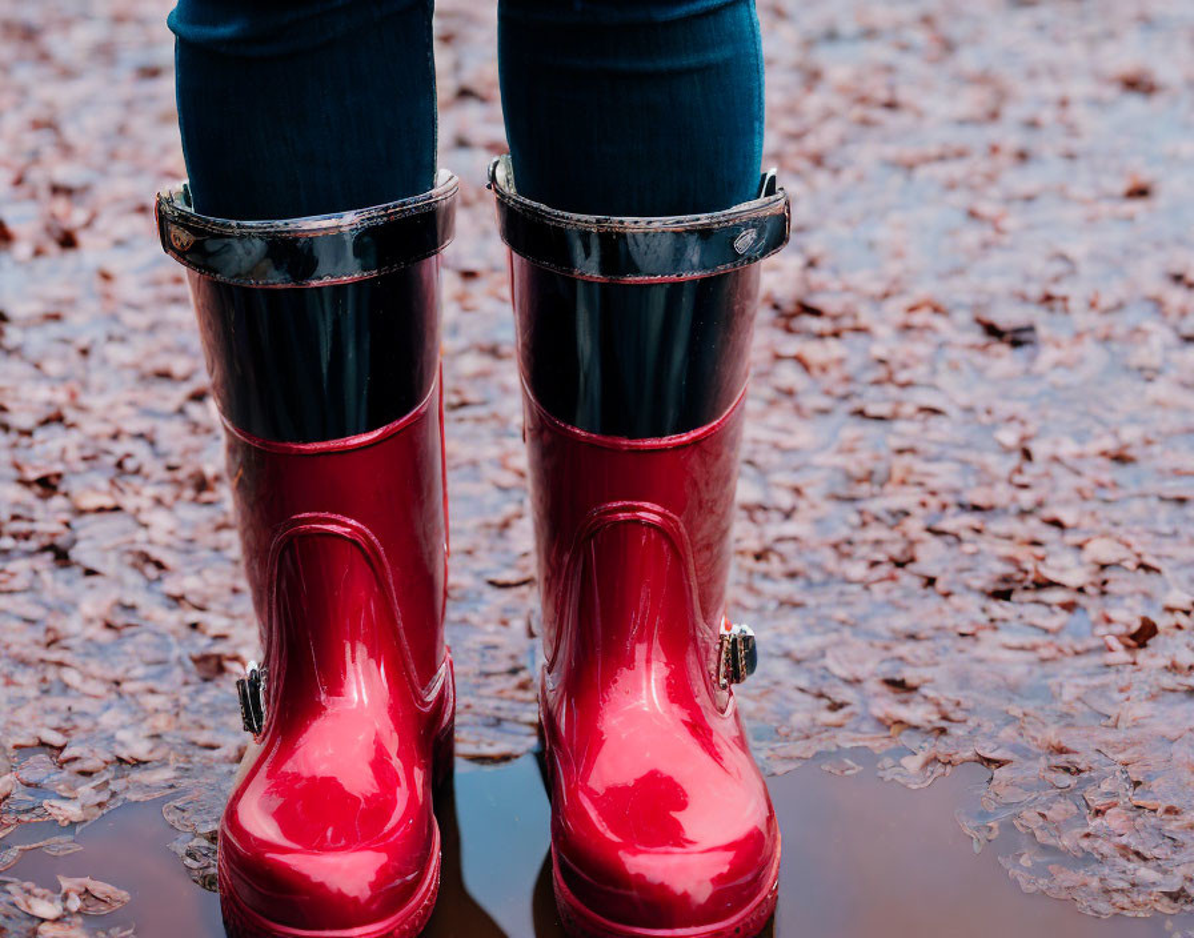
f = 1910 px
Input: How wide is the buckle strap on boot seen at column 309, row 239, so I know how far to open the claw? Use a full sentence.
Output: Edge to edge, the buckle strap on boot seen at column 309, row 239 spans 3.0 cm.
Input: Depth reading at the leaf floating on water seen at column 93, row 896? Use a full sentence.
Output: Measured from the camera, the leaf floating on water seen at column 93, row 896 is 96.0 cm away.
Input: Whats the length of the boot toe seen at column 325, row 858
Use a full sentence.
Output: The length of the boot toe seen at column 325, row 858 is about 9.9 cm.
